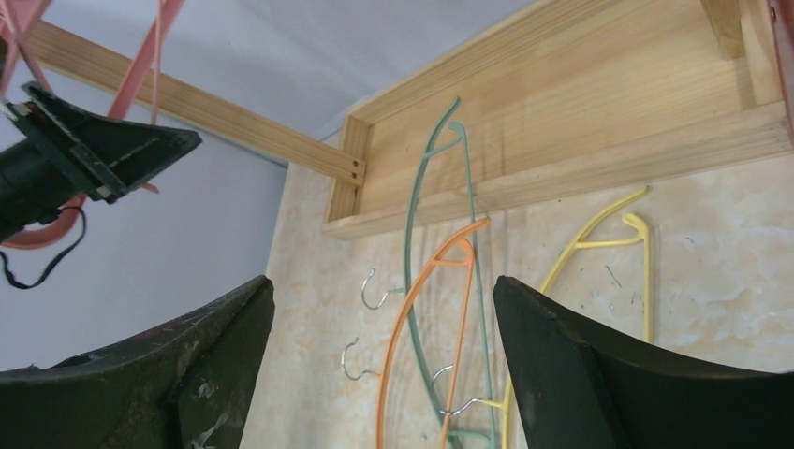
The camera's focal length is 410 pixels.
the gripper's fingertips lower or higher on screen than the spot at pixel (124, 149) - Lower.
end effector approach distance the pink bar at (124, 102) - 30 centimeters.
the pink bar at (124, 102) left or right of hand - Left.
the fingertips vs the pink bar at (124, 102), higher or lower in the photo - Lower.
